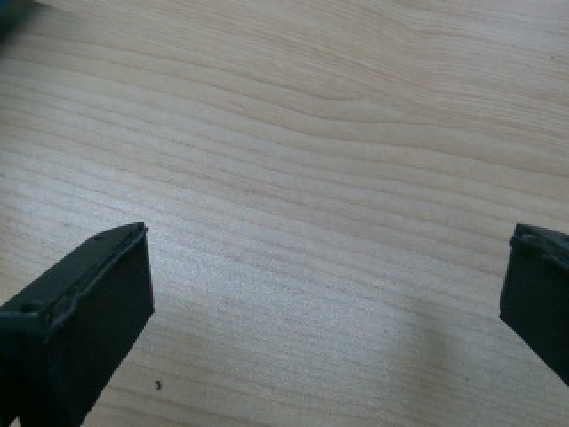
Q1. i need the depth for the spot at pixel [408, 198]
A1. 13.4 centimeters.

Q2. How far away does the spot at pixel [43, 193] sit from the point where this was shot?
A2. 13.3 centimeters.

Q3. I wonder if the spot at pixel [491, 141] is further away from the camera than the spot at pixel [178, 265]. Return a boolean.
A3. True

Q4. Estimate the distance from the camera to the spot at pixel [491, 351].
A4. 11.4 centimeters.

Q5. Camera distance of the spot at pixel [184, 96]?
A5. 15.1 centimeters.

